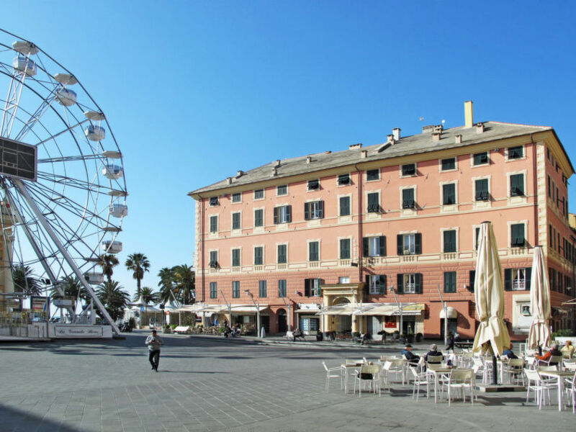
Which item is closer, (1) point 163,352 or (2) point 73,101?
(1) point 163,352

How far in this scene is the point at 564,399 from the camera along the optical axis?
44.7 ft

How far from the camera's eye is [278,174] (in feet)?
176

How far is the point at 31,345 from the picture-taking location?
35.2 metres

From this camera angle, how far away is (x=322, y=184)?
51000 millimetres

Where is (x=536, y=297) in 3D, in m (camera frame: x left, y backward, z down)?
(-9.31, -22.22, 3.03)

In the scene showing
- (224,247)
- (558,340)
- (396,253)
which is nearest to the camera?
(558,340)

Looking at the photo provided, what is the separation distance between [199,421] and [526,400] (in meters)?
7.41

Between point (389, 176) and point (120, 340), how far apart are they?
77.8 ft

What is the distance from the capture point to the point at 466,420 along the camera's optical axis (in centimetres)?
1098

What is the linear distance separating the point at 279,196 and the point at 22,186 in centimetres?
2316

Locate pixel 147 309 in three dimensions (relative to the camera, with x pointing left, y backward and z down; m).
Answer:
(16.75, -71.00, 11.24)

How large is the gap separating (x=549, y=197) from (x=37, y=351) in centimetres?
3401

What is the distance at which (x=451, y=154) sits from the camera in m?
44.2

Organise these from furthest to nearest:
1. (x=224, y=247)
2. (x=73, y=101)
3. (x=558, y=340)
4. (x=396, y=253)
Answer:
1. (x=224, y=247)
2. (x=396, y=253)
3. (x=73, y=101)
4. (x=558, y=340)

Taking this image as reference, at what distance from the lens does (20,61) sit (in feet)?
119

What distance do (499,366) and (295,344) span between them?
25.3 metres

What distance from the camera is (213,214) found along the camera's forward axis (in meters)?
58.3

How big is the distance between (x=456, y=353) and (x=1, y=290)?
46750 mm

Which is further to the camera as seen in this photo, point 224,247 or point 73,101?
point 224,247

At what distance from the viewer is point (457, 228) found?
43.5 meters

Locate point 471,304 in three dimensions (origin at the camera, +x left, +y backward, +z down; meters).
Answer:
(-13.05, -42.28, 6.28)

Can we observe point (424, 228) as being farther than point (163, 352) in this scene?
Yes
